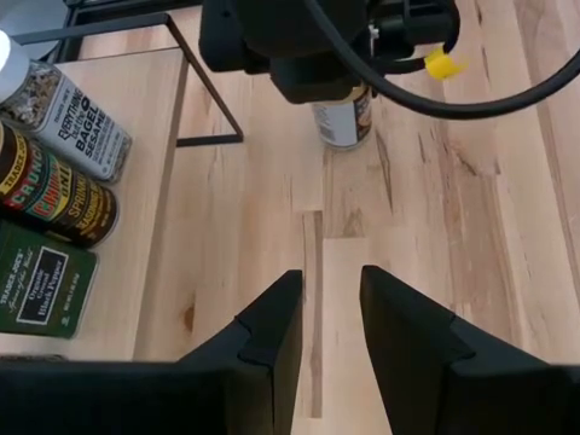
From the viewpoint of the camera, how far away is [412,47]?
266 millimetres

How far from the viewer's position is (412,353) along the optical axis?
7.1 centimetres

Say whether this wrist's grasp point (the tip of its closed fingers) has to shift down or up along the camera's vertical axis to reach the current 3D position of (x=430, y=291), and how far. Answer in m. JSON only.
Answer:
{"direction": "down", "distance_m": 0.049}

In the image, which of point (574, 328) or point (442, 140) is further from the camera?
point (442, 140)

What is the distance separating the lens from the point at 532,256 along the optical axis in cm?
35.0

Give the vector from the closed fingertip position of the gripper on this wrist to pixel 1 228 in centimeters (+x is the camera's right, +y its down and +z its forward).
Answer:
(-16.2, -1.4, 9.6)

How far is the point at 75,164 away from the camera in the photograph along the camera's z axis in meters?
0.26

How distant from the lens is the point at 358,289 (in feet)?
1.23

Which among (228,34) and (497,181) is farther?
(497,181)

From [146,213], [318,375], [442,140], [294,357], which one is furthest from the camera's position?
[442,140]

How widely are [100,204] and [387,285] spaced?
230 mm

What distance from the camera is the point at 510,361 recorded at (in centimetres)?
5.9

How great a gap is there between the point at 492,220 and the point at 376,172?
0.399ft

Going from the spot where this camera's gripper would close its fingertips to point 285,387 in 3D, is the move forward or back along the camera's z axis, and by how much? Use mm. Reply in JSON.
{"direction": "back", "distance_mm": 34}

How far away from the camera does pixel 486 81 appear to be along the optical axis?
1.381ft

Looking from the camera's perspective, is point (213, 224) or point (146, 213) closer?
point (146, 213)

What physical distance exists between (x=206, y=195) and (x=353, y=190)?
0.541 feet

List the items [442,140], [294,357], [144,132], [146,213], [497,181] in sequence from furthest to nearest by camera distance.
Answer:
1. [442,140]
2. [497,181]
3. [144,132]
4. [146,213]
5. [294,357]

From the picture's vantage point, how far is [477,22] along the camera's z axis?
17.73 inches

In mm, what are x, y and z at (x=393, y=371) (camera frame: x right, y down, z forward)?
(21, 32, 80)

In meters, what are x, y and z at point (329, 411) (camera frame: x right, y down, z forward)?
(0.035, 0.171, 0.342)

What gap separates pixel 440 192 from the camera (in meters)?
0.39

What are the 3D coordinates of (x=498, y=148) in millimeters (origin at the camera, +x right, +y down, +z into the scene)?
(212, -71, 392)

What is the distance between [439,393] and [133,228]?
0.832ft

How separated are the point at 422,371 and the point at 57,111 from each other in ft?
0.81

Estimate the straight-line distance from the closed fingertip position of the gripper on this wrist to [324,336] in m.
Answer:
0.27

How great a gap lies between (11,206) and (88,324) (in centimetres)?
9.1
